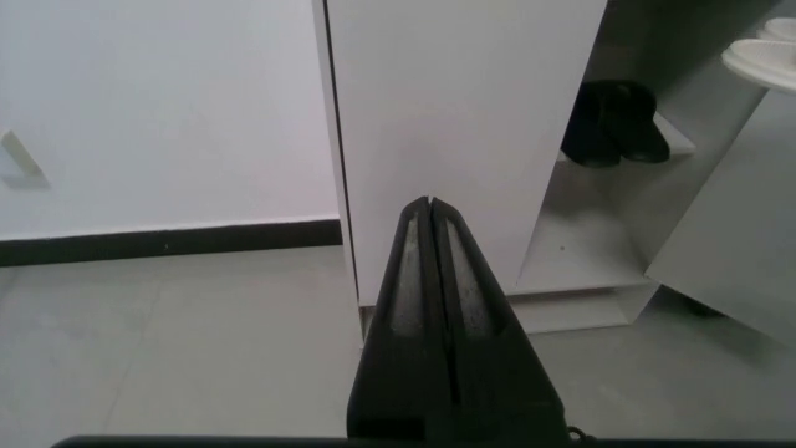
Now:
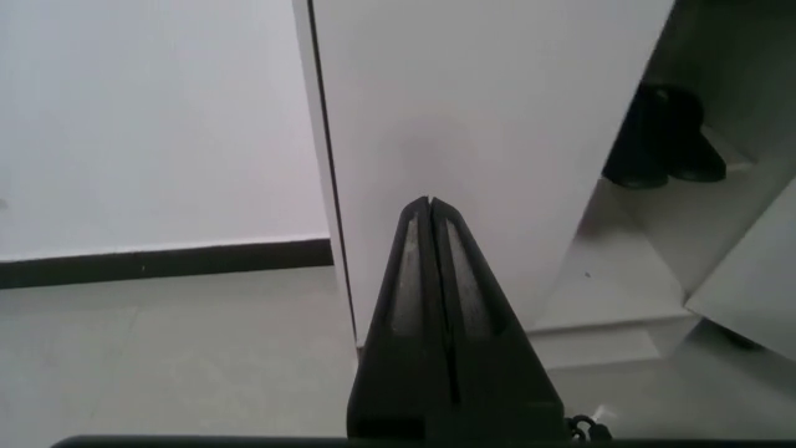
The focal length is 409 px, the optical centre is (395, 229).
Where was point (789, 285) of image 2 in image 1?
[723, 249]
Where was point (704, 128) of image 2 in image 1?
[656, 117]
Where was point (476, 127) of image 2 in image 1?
[457, 112]
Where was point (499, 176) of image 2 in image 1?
[476, 152]
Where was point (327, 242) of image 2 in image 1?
[337, 222]
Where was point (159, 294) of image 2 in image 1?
[182, 269]
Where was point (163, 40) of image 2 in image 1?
[195, 42]
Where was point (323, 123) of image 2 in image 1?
[339, 108]
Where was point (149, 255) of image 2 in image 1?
[173, 234]
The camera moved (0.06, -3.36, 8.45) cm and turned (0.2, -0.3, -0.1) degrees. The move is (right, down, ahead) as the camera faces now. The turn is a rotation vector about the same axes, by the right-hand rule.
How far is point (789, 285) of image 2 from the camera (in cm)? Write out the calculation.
Match in image 1: (723, 249)
Lens distortion: small
Corrected for the turn = (723, 249) rotated by (-0.2, 0.3, 0.1) degrees = (727, 251)
Disparity in x = 727 - 789 = -62 px
Pixels from centre = 727 - 395 = 332 px
Depth = (focal length · move right - pixels from centre · move ahead) / disparity = (409 · 0.06 - 332 · 8.45) / (-62) = (24.54 - 2805.4) / (-62) = -2780.86 / (-62) = 44.9 cm
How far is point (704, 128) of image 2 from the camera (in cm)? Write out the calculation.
Match in image 1: (656, 117)
Lens distortion: small
Corrected for the turn = (656, 117) rotated by (-0.2, 0.3, 0.1) degrees = (659, 119)
Disparity in x = 659 - 704 = -45 px
Pixels from centre = 659 - 395 = 264 px
Depth = (focal length · move right - pixels from centre · move ahead) / disparity = (409 · 0.06 - 264 · 8.45) / (-45) = (24.54 - 2230.8) / (-45) = -2206.26 / (-45) = 49.0 cm
